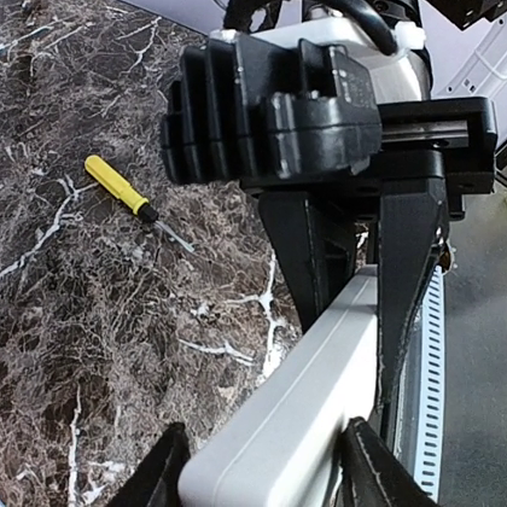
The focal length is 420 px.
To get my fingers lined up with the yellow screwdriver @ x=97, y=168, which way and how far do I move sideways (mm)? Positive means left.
+167
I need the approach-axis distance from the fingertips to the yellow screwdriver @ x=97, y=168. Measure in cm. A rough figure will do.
32
